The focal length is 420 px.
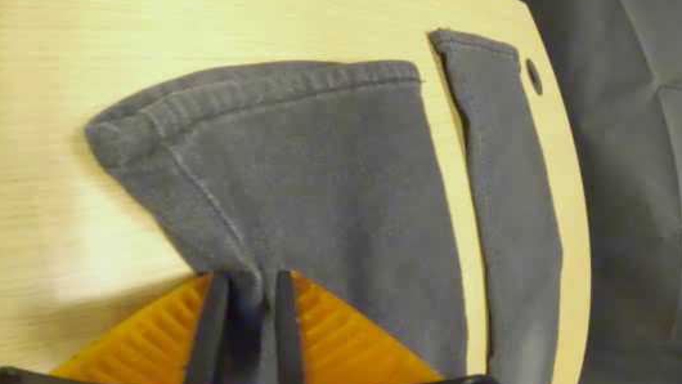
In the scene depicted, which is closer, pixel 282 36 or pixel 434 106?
pixel 282 36

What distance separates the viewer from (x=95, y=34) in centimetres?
14.1

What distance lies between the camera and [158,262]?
155 mm

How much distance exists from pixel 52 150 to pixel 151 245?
0.059m

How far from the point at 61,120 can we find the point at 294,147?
4.22 inches

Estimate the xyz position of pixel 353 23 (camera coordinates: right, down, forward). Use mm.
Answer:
(12, -129, 263)

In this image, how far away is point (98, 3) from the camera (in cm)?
14.1

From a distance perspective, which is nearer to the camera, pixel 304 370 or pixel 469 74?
pixel 304 370

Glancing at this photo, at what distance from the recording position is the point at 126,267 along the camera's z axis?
0.145 metres

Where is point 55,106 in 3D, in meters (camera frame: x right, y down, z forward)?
(-0.110, -0.034, 0.129)

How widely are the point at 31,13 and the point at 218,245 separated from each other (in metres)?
0.139

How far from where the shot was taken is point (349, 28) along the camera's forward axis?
258 millimetres

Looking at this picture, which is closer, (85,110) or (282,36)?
(85,110)

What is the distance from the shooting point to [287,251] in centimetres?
18.4

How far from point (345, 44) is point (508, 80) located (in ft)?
0.860

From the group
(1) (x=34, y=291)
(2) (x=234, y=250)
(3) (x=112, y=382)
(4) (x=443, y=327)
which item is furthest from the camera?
(4) (x=443, y=327)

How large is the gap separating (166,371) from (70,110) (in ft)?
0.387

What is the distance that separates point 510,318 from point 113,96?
0.385m

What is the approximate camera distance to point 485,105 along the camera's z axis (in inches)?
14.60

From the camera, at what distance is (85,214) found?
0.135 metres

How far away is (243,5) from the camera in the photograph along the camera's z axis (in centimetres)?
19.9

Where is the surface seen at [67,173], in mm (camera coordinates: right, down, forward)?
(-102, -4, 131)

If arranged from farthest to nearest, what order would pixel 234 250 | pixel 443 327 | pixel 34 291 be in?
pixel 443 327 > pixel 234 250 > pixel 34 291
